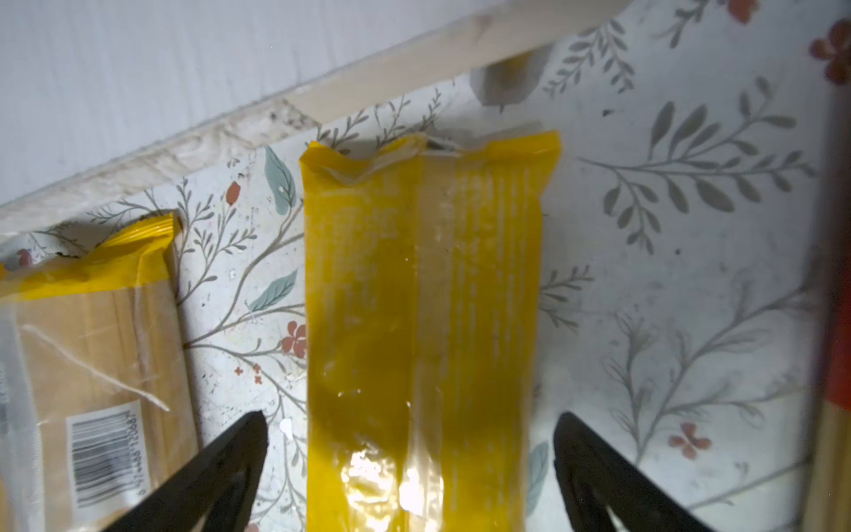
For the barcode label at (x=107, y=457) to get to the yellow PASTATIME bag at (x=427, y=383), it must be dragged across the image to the right.
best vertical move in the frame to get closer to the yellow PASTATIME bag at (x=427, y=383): up
